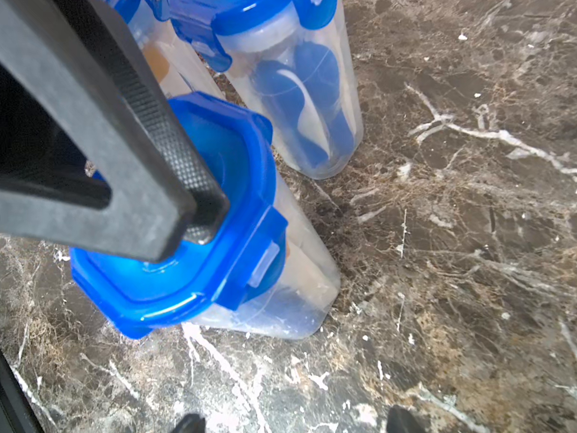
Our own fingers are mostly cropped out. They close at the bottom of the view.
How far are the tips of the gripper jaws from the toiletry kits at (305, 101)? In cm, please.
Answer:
16.1 cm away.
